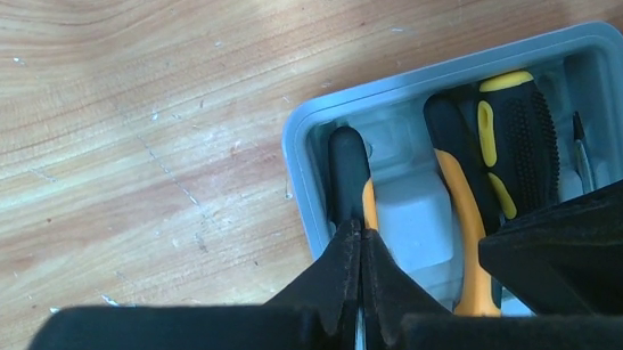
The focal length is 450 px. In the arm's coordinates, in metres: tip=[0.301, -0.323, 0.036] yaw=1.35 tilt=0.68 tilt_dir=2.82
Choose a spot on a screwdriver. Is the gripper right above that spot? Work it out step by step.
Screwdriver: pixel (518, 141)
Going straight down, the gripper lands at: (355, 212)
Gap right in the image ≈ 0.051 m
Gap up in the image ≈ 0.031 m
Image right, in the arm's axes = (cos(yaw), sin(yaw)) = (cos(1.35), sin(1.35)) = (0.219, 0.976)
Image up, in the arm's axes = (-sin(yaw), cos(yaw)) = (-0.976, 0.219)
Move = gap right * image right + gap up * image up = 0.051 * (0.219, 0.976) + 0.031 * (-0.976, 0.219) = (-0.019, 0.057) m
Target = tip + move = (0.301, -0.323) + (-0.019, 0.057) = (0.282, -0.266) m
Length of the move = sqrt((-0.019)^2 + 0.057^2) = 0.060 m
Lined up (within 0.02 m)? 0.060 >= 0.02, so no
